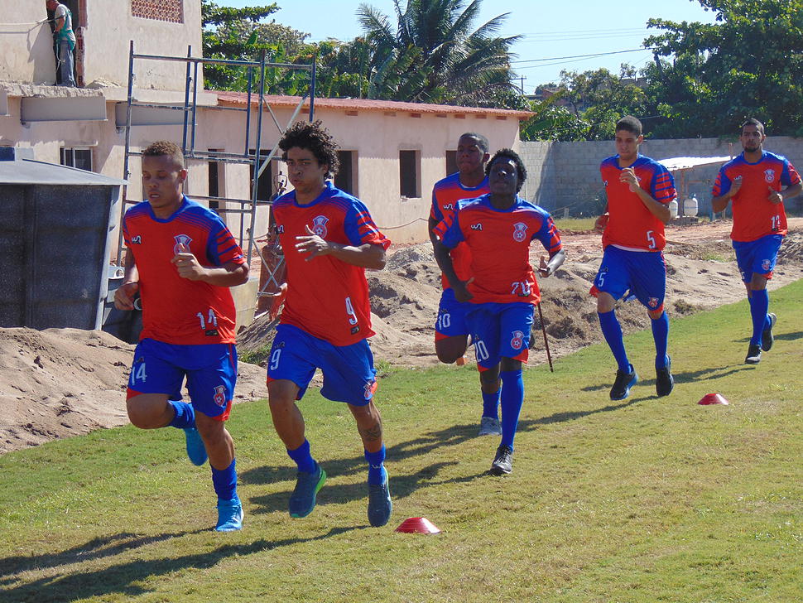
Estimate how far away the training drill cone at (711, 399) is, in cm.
1580.0
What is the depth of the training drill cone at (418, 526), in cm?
1068.0
